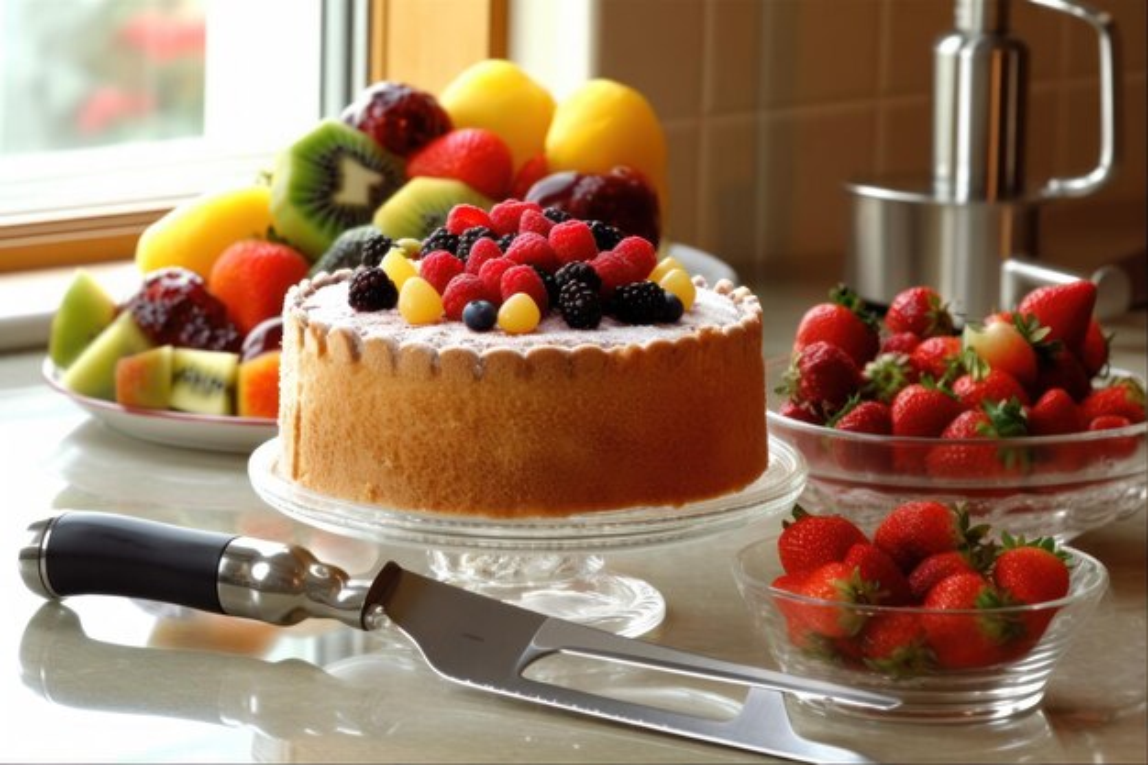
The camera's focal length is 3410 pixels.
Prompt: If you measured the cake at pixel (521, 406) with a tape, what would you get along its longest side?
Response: 0.21 meters or so.

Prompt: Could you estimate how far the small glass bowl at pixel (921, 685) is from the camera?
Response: It's roughly 1.42 meters from the lens.

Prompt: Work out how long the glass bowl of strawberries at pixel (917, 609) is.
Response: close to 0.14 meters

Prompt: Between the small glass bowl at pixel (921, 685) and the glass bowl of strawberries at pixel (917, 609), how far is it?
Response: Just about 0.04 meters.

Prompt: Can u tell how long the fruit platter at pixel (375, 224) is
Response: 0.37 meters.

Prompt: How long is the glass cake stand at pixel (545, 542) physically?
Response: Roughly 0.24 meters at its longest.

